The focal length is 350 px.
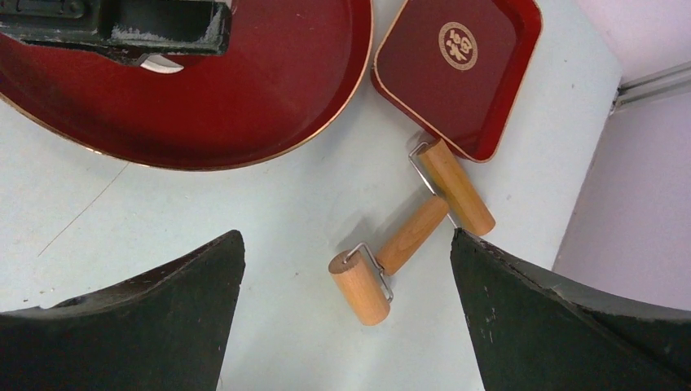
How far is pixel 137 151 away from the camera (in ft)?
0.807

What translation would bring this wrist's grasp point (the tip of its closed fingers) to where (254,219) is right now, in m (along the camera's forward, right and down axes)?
(0.131, -0.075, 0.001)

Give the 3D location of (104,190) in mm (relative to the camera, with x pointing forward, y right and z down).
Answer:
(240, -169, -5)

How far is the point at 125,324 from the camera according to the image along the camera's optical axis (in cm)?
7.0

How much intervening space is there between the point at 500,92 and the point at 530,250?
188 millimetres

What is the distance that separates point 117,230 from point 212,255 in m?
0.173

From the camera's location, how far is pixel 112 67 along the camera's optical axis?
247mm

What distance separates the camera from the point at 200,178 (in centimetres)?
26.7

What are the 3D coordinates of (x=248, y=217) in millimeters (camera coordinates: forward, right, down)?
(279, -80, 17)

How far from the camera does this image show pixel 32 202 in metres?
0.224

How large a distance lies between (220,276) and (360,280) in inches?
6.53

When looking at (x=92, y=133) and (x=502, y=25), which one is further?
(x=502, y=25)

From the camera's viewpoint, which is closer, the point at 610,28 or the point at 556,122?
the point at 556,122

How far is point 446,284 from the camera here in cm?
35.3

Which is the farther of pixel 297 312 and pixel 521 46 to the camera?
pixel 521 46

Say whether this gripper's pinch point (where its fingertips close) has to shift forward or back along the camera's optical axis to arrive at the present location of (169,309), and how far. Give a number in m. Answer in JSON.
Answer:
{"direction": "back", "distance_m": 0.064}

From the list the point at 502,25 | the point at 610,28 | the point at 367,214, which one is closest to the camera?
the point at 367,214

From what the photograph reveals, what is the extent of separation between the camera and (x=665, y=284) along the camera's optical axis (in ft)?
1.228

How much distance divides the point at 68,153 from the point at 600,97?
61.9 centimetres

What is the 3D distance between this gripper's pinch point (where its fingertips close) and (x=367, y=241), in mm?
173

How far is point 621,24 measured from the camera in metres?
0.490

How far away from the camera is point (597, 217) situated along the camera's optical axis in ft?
1.585

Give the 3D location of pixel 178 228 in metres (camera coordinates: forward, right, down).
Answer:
(0.257, -0.126, 0.023)

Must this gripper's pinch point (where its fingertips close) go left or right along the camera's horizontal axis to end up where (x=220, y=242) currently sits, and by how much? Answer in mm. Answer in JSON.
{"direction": "left", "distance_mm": 45}

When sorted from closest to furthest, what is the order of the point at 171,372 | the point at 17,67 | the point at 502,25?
the point at 171,372
the point at 17,67
the point at 502,25

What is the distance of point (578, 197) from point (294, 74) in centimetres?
43.5
